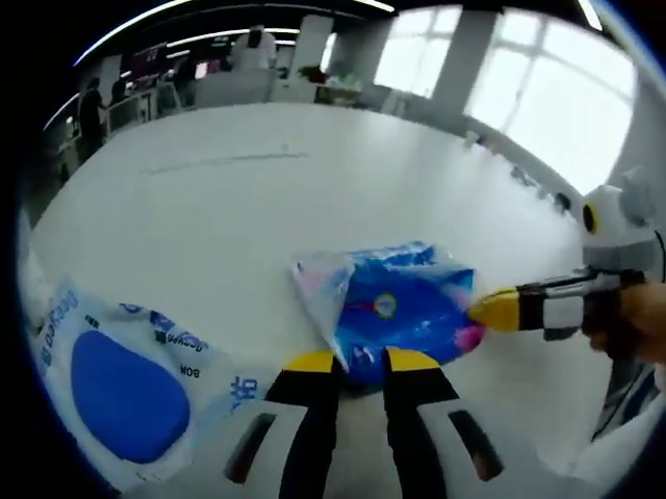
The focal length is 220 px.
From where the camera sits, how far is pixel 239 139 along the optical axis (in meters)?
0.337

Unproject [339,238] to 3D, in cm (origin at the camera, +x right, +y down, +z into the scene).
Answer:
(-1.4, -1.6, 20.4)

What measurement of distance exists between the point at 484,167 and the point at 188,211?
81.6 cm

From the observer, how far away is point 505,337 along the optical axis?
16.3cm

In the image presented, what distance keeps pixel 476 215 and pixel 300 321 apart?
0.314 meters

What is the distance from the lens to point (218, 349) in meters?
0.106

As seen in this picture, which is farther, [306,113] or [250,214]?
[306,113]

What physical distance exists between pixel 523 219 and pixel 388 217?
0.383m

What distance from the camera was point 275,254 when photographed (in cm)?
17.3

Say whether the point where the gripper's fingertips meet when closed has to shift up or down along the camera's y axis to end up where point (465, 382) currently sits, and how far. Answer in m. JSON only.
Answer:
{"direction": "down", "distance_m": 0.042}

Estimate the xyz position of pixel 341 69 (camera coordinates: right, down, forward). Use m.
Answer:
(-0.304, -4.263, 3.689)

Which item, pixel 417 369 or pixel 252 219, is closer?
pixel 417 369

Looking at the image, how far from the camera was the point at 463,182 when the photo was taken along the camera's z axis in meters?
0.423

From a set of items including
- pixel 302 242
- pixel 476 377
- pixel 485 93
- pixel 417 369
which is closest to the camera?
pixel 417 369

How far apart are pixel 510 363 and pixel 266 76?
1.341 metres

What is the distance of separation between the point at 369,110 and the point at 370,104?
92mm

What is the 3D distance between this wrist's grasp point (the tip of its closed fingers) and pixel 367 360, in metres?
0.016

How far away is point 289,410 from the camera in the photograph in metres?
0.060

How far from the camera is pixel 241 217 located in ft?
0.635

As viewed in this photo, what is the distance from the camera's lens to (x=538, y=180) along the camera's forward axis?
142.3 cm

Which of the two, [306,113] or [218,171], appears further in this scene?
[306,113]

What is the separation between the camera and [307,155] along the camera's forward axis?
326 mm

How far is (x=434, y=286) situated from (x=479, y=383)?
8.7 cm

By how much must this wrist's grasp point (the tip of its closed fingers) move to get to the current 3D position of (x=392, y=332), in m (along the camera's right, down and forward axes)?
(0.027, -0.001, 0.012)

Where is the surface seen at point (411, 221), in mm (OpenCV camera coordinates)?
(66, -40, 252)

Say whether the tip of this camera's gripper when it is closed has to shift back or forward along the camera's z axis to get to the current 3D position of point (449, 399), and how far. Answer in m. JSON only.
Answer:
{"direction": "back", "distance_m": 0.061}

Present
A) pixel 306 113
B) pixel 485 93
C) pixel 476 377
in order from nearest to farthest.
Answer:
pixel 476 377 < pixel 306 113 < pixel 485 93
